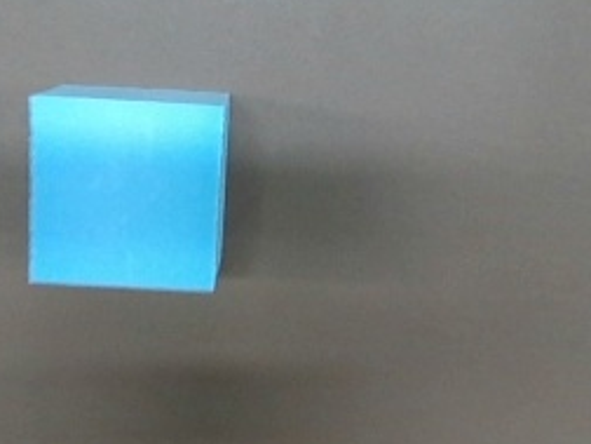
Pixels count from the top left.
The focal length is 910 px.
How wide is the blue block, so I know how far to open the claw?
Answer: around 5.9 centimetres
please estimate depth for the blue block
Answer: around 28.1 centimetres
